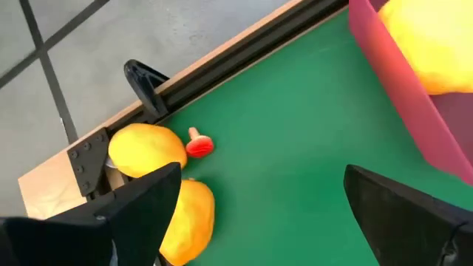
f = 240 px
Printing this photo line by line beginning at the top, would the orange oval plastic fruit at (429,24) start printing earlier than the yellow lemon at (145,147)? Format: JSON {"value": "yes"}
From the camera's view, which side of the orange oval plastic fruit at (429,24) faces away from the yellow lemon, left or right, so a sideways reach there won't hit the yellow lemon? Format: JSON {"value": "right"}
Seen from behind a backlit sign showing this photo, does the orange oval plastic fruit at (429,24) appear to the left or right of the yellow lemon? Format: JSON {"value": "left"}
